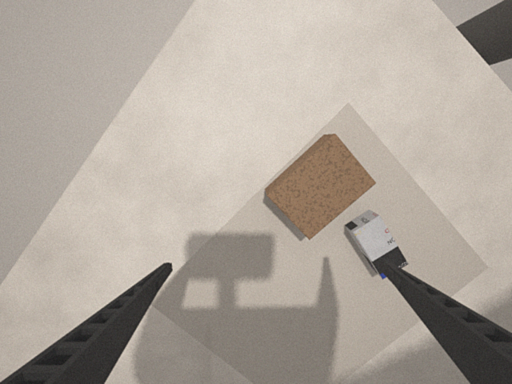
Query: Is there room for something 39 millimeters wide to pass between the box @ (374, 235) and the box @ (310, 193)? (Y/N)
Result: N.
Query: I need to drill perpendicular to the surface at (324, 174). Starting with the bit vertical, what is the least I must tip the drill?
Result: Approx. 0°.
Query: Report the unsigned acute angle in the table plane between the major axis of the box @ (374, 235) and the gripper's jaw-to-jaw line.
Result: Approx. 57°.
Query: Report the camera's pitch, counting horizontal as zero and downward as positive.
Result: Approx. 78°.
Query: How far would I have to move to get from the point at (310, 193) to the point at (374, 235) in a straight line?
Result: Approx. 70 millimeters.
